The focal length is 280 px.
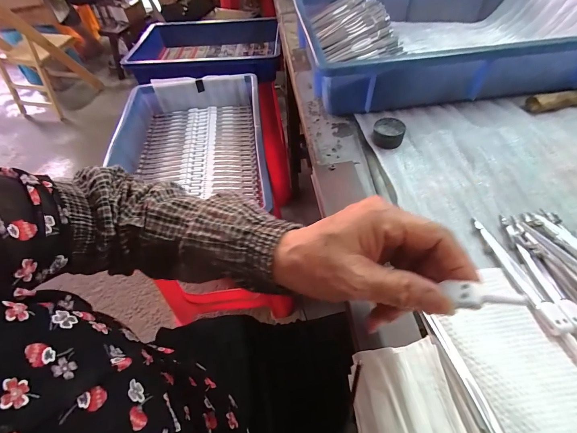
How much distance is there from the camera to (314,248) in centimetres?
17.1

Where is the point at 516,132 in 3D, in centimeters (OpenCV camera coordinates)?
(29.1, -10.6, 35.9)

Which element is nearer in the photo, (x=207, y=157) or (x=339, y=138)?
(x=339, y=138)

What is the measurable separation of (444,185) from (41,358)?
0.367 metres

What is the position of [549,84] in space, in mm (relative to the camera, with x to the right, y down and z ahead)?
(368, -186, 397)

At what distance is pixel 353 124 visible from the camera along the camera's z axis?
393 millimetres

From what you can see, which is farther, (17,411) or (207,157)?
(207,157)

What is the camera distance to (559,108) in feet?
1.245

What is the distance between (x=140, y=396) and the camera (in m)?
0.198

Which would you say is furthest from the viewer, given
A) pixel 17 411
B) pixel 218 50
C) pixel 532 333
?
pixel 218 50

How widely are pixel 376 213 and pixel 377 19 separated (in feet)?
1.224

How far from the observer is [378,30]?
1.299 ft

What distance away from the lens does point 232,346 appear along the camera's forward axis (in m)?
0.426

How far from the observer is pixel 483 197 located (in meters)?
0.298

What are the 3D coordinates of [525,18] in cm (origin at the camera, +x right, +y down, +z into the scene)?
(42.6, -35.5, 50.5)

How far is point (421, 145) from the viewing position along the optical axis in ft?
1.162

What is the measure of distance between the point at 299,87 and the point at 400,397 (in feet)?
1.428

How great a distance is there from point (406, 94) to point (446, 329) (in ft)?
1.003

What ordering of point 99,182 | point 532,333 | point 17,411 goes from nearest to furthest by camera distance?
point 17,411 → point 532,333 → point 99,182

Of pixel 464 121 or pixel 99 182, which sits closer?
pixel 99 182

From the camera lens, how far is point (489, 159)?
1.079 feet

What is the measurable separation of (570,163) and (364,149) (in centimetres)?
22.8

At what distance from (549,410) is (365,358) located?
0.116 meters
